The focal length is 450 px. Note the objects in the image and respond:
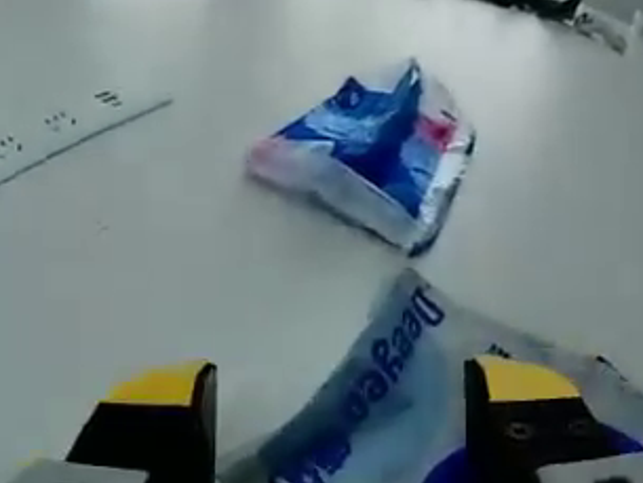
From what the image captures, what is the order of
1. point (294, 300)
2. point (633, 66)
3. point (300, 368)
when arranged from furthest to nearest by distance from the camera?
1. point (633, 66)
2. point (294, 300)
3. point (300, 368)

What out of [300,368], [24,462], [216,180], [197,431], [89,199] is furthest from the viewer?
[216,180]

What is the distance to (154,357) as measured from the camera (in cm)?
15.4

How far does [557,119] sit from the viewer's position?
36.5cm

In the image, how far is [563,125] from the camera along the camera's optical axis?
1.167 ft

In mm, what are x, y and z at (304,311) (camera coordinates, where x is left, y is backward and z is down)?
(7, -180, 28)

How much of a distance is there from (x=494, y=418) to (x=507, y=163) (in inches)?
9.53

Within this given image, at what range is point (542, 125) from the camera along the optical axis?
1.144 feet

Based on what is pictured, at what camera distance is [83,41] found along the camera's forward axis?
1.153 feet

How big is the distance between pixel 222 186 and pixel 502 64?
386 millimetres

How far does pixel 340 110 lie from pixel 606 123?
300 millimetres

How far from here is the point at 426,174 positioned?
25.3 cm

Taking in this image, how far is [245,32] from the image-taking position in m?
0.406

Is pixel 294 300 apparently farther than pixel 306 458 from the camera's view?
Yes

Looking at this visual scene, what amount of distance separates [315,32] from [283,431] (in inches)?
16.25

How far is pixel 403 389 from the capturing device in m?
0.144

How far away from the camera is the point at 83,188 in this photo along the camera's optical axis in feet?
0.692

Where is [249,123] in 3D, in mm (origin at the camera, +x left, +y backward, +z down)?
(47, -279, -76)

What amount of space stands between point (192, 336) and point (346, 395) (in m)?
0.066

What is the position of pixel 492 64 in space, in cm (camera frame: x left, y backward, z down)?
(-19.4, -44.9, -19.5)

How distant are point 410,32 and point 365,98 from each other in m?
0.253

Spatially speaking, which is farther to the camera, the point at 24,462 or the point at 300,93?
the point at 300,93

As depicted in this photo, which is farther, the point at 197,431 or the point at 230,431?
the point at 230,431
